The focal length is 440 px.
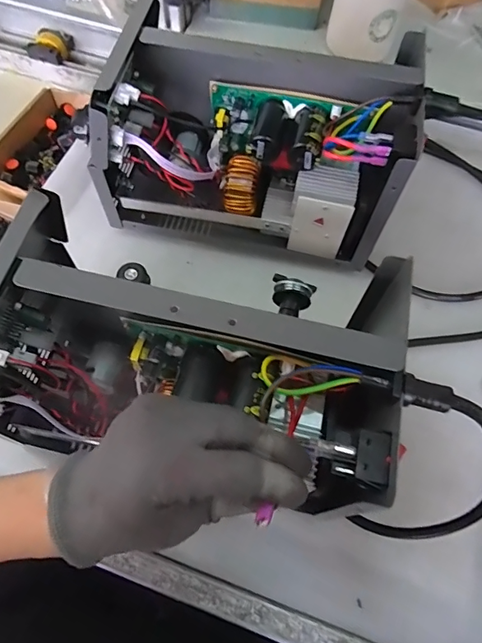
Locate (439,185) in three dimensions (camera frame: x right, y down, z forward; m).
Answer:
(0.240, -0.165, 0.537)

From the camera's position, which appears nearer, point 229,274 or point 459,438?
point 459,438

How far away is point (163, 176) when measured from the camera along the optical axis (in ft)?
1.36

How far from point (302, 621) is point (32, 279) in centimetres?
31.8

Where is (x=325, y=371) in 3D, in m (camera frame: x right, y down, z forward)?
(0.048, 0.029, 0.253)

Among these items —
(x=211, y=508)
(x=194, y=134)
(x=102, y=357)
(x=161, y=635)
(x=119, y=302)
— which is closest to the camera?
(x=211, y=508)

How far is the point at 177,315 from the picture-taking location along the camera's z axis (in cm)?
25.6

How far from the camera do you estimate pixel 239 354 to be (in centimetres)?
29.2

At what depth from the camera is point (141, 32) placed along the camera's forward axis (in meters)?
0.37

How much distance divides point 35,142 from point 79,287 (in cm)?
47.5

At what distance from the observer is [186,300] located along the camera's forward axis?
256 millimetres

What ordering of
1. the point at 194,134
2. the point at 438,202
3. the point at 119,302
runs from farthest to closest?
the point at 438,202
the point at 194,134
the point at 119,302

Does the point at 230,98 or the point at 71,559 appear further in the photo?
the point at 230,98

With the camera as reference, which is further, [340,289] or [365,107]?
[340,289]

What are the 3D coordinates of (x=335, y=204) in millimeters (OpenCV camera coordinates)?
(87, -107, 405)

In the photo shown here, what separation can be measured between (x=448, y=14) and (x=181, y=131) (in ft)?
1.73

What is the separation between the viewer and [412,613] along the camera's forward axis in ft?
1.15

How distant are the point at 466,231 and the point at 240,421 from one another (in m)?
0.42

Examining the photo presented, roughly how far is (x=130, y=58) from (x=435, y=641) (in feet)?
1.74

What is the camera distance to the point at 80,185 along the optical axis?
0.53 m

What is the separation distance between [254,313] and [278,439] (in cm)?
7.4

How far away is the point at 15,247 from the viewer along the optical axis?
27.1 centimetres

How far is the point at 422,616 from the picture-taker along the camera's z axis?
1.140ft
